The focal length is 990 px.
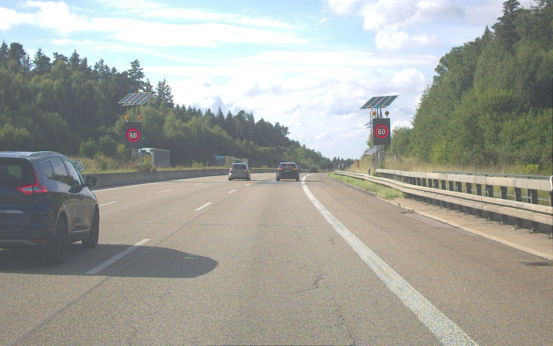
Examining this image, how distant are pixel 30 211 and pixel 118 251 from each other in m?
4.81

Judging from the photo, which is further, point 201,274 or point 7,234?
point 201,274

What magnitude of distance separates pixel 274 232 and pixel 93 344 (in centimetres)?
1305

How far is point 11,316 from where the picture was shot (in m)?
9.58

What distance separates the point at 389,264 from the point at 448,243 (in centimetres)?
421

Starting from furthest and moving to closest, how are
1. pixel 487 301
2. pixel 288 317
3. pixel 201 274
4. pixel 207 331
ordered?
pixel 201 274, pixel 487 301, pixel 288 317, pixel 207 331

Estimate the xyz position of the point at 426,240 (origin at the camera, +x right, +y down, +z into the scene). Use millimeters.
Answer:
(3034, 1412, 19719)

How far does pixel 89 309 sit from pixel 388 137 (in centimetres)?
6780

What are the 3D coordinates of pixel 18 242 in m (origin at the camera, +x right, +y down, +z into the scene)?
(-3.15, 0.89, 12.14)

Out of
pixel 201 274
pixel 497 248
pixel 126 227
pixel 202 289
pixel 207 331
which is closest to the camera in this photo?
pixel 207 331

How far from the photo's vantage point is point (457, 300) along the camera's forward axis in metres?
11.0

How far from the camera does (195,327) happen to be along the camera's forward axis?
30.1ft

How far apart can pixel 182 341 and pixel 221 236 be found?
11609 millimetres

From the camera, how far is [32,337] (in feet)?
28.2

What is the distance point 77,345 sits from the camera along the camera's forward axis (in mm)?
8289

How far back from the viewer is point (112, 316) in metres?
9.76

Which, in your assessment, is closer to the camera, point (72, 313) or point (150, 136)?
point (72, 313)

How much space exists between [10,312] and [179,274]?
380 cm

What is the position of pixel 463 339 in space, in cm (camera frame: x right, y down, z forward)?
(167, 149, 875)

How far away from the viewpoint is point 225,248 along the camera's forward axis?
692 inches

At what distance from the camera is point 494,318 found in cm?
987

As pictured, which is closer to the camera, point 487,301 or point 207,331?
point 207,331

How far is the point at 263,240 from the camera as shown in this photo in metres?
19.3
